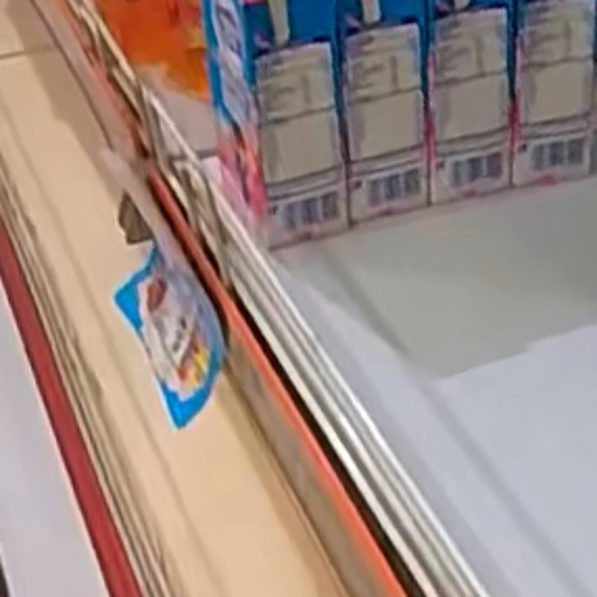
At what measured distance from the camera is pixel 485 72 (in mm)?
503

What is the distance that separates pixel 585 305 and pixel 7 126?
1030 millimetres

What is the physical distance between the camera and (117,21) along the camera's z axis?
0.644 meters

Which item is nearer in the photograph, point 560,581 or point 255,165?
point 560,581

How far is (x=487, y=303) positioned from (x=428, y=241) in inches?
1.86

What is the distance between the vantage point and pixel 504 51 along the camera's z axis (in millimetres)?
496

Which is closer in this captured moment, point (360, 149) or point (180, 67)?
point (360, 149)

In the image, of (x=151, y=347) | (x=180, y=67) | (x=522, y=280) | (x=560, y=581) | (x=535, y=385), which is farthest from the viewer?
(x=180, y=67)

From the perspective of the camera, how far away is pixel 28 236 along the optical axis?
1167mm

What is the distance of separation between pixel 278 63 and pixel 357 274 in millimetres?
92

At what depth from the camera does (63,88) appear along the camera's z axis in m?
1.362

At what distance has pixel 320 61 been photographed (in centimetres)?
47.2

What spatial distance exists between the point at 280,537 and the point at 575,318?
49.9cm

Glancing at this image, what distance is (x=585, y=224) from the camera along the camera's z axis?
51.1 centimetres

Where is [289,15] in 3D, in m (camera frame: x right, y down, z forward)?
(-0.004, -0.105, 0.454)

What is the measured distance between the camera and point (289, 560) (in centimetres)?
91.3

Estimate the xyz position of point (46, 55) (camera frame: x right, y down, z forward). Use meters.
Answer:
(-0.277, -0.269, 1.376)

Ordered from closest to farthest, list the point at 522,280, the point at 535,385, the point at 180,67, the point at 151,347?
the point at 535,385 → the point at 522,280 → the point at 151,347 → the point at 180,67

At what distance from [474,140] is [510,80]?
0.030 metres

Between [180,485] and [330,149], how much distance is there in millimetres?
518

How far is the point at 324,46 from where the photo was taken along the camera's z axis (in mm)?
468

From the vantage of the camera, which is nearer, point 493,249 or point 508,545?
point 508,545

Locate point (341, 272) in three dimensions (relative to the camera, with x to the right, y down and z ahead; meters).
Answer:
(0.017, -0.011, 0.500)
